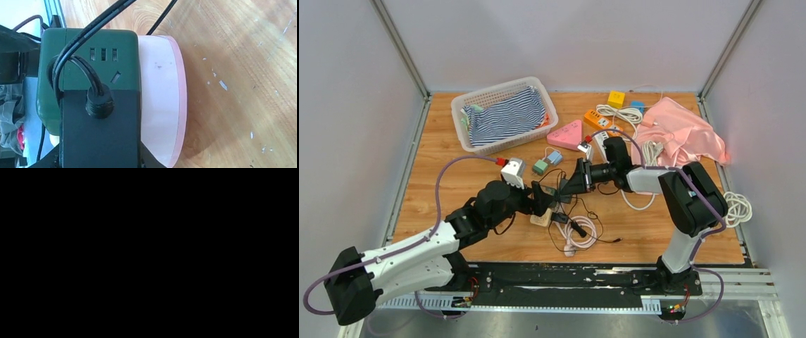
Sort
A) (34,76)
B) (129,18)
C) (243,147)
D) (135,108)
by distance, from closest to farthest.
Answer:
(135,108) < (243,147) < (129,18) < (34,76)

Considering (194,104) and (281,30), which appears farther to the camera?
(194,104)

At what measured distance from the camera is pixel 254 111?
0.565ft

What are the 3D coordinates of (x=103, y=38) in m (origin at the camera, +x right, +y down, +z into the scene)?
(-0.026, -0.026, 0.160)

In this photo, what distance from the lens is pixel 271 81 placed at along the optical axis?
16.5 centimetres

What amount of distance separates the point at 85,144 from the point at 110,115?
0.015m

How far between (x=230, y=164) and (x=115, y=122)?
108mm

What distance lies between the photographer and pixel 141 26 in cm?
28.3

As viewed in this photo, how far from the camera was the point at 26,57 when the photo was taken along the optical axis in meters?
0.463

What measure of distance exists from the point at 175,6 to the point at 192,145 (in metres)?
0.115

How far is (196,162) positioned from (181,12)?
0.120 m

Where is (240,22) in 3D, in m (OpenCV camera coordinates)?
(0.056, -0.038, 0.185)

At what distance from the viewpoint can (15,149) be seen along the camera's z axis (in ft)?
3.111

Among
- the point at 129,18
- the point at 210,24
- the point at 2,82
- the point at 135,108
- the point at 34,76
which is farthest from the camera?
the point at 34,76

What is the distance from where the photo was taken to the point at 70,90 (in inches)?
4.35

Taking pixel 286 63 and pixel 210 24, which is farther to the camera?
pixel 210 24

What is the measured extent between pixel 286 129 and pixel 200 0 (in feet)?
0.361

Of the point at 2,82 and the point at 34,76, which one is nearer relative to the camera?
the point at 2,82

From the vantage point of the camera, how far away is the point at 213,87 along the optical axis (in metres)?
0.200

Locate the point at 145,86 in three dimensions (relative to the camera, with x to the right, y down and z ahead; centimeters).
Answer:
(-0.2, 0.2, 16.1)

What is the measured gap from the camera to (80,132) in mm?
103

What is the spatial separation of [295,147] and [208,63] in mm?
80

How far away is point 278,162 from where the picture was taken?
0.158 m
